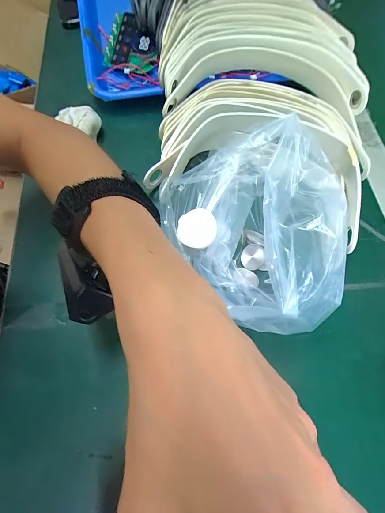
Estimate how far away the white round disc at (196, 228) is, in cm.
24.6
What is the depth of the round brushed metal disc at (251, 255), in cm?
26.9
